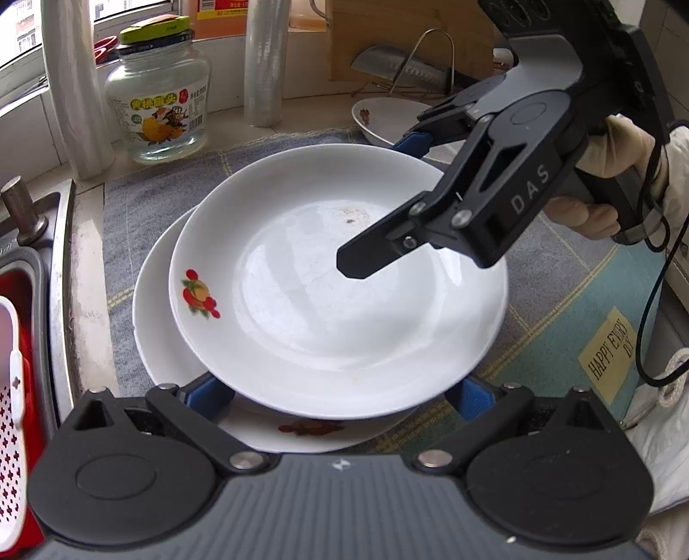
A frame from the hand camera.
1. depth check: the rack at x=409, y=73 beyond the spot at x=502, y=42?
no
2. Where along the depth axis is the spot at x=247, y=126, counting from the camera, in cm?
It's 34.8 cm away.
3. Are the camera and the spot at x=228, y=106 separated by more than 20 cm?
yes
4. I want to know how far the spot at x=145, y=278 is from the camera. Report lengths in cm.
Estimated at 15.4 cm.
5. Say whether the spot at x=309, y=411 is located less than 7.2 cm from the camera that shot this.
no
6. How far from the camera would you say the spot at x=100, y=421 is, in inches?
The depth is 2.8 in.
